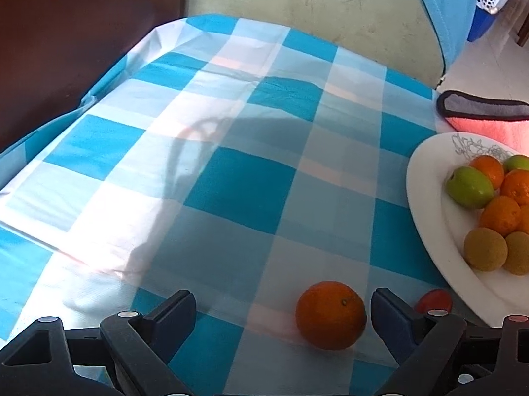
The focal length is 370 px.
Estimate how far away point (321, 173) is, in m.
0.247
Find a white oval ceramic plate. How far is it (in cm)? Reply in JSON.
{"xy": [497, 294], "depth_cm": 20.1}
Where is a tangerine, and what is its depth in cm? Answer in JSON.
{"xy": [519, 183], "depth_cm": 24.1}
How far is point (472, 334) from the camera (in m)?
0.087
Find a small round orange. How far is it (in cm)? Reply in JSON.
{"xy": [330, 313], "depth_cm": 15.8}
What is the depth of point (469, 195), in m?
0.235
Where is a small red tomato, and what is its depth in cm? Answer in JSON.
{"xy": [437, 299], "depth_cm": 18.4}
